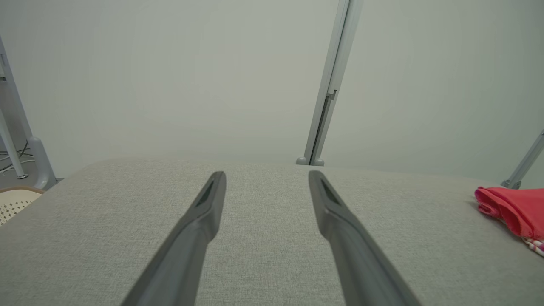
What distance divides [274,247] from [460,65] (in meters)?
0.907

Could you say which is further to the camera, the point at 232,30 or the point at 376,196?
the point at 232,30

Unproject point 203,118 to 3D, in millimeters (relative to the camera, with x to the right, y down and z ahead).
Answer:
(-238, -152, 718)

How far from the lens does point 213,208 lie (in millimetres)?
84

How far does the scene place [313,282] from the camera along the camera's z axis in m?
0.215

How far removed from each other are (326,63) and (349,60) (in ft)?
0.253

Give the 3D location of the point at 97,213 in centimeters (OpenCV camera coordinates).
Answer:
(-23.4, 6.7, 27.0)

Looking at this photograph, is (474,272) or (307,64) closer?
(474,272)

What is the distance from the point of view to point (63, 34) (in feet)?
1.841

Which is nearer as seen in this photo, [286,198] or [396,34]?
[286,198]

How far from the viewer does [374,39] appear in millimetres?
646

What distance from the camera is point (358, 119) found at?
2.513 feet

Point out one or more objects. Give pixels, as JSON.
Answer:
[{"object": "tan perforated chair seat", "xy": [15, 202]}, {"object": "garment", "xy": [514, 211]}]

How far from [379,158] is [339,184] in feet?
1.763

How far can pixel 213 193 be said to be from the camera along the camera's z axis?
0.090m

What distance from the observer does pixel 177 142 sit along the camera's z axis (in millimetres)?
748

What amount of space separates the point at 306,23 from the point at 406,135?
22.05 inches

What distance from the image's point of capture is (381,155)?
84.2cm
